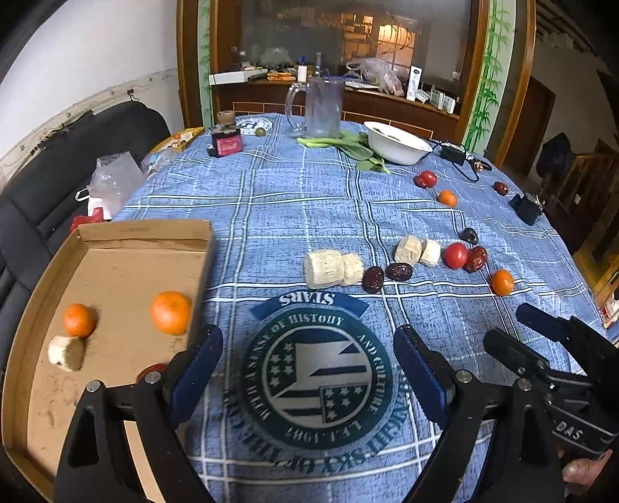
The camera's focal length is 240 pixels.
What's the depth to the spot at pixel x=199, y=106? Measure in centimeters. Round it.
about 115 cm
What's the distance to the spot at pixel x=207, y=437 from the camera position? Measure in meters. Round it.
about 0.12 m
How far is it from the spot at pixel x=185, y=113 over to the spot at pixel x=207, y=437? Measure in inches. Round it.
about 61 in
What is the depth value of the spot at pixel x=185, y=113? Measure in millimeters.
about 1093 mm
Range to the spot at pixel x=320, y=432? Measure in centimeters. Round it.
about 13 cm
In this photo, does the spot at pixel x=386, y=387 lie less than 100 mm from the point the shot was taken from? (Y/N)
N
